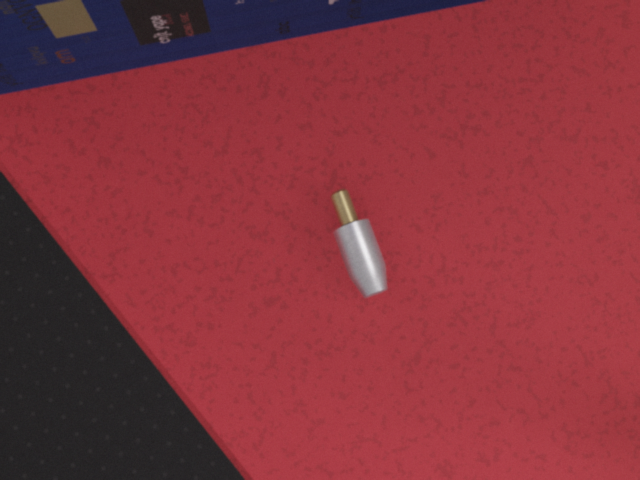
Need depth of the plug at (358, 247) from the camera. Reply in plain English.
The plug at (358, 247) has a depth from the camera of 347 millimetres.
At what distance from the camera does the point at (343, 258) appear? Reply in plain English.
Along the camera's viewing axis, the point at (343, 258) is 351 millimetres out.
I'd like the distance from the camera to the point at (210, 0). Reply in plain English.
Judging by eye, the point at (210, 0) is 323 millimetres from the camera.
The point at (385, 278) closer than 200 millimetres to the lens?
no
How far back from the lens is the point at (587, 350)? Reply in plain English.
The camera sees the point at (587, 350) at a depth of 353 millimetres.
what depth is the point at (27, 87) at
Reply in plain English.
The point at (27, 87) has a depth from the camera of 363 millimetres.
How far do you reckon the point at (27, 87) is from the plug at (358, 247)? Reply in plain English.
In the real scene, the point at (27, 87) and the plug at (358, 247) are separated by 111 millimetres, point to point.
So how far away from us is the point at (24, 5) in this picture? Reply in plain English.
Relative to the camera, the point at (24, 5) sits at a depth of 302 millimetres.
